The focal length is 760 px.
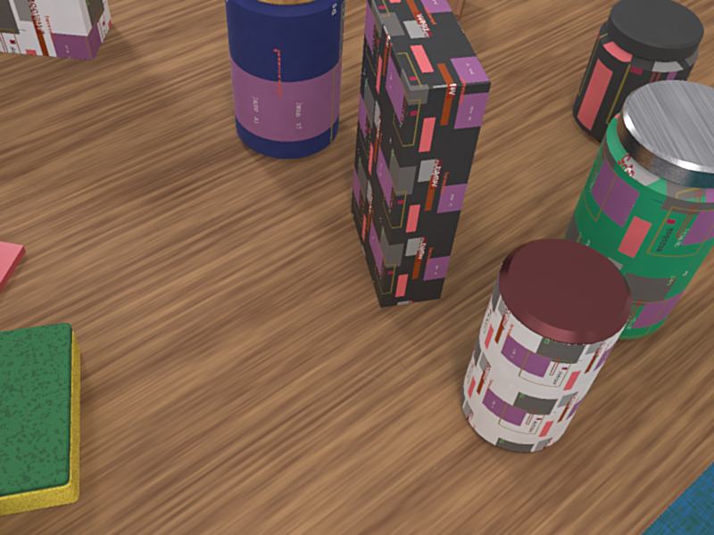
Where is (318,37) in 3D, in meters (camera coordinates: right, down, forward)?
(-0.026, -0.155, 0.511)

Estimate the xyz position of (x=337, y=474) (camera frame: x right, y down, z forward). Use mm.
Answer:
(-11, 118, 430)

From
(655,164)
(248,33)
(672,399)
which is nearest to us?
(655,164)

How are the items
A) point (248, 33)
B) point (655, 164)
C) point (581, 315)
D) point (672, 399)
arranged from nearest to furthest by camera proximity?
1. point (581, 315)
2. point (655, 164)
3. point (672, 399)
4. point (248, 33)

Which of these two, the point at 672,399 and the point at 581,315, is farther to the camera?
the point at 672,399

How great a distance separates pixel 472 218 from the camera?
0.56 m

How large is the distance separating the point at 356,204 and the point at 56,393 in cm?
23.3

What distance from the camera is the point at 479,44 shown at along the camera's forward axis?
0.71 m

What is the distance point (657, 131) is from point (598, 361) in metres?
0.13

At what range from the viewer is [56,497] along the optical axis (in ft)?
1.31

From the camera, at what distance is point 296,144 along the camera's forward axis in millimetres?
575

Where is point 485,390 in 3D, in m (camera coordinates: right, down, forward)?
(0.071, 0.068, 0.417)

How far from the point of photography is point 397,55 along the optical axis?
1.264ft

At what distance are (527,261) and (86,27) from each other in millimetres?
450

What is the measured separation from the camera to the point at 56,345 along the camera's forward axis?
1.443ft

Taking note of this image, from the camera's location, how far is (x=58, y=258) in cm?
51.8

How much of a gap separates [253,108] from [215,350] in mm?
187

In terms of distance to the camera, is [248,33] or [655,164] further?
[248,33]

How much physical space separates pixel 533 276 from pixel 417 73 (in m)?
0.12

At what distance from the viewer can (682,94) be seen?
0.42 meters

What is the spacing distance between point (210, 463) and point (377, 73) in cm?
24.0

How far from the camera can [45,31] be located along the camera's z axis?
63.9cm

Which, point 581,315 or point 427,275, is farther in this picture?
point 427,275
